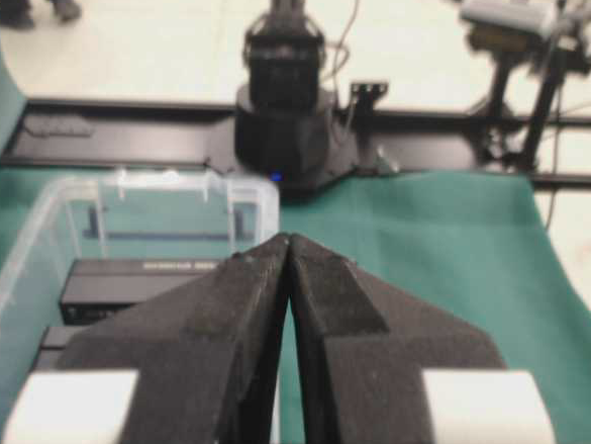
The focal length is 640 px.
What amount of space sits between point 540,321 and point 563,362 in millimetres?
47

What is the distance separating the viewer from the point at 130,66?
1.81 metres

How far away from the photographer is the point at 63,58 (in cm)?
183.5

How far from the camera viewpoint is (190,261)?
48.0 cm

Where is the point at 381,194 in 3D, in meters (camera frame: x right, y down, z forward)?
(0.094, -0.030, 0.708)

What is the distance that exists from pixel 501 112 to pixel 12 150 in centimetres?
59.5

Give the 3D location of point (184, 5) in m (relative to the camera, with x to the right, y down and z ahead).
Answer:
(-0.382, -0.743, 2.200)

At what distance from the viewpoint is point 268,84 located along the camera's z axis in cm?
67.6

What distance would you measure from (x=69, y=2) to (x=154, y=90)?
0.62 meters

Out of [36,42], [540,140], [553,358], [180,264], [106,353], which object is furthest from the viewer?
[36,42]

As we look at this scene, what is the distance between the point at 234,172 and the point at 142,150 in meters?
0.13

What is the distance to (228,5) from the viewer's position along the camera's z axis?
2.22 meters

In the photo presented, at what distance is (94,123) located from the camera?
794 mm

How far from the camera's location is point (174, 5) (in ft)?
7.21

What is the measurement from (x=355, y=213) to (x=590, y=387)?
0.28 metres

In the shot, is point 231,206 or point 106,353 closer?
point 106,353

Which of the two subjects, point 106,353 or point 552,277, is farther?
point 552,277

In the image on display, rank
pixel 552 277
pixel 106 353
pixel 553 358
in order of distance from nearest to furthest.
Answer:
pixel 106 353
pixel 553 358
pixel 552 277

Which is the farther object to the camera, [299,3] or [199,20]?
[199,20]

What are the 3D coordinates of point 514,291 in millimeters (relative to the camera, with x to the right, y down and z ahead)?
(211, 67, 624)

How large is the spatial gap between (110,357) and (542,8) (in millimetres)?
547

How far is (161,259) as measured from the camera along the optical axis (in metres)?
0.48

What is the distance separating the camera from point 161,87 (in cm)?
171.3
